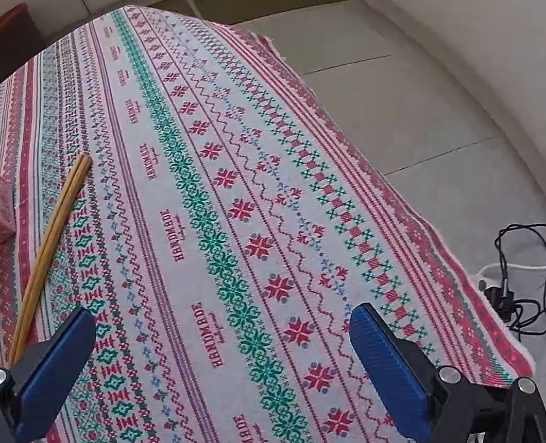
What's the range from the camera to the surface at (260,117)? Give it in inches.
It's 9.6 inches away.

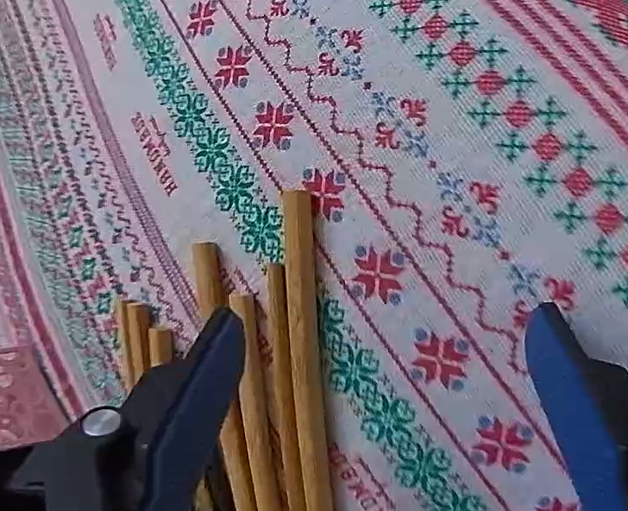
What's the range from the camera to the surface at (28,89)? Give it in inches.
It's 10.5 inches away.

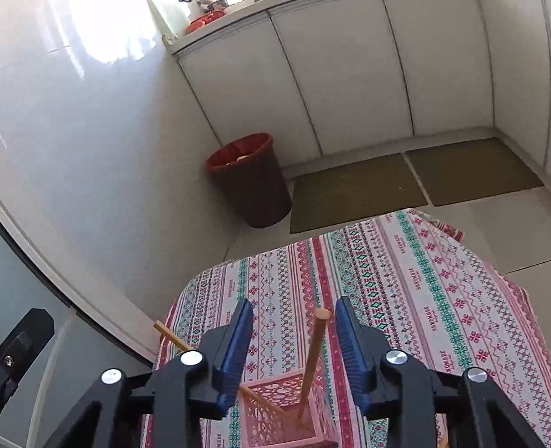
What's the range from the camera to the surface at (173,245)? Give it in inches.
It's 30.3 inches away.

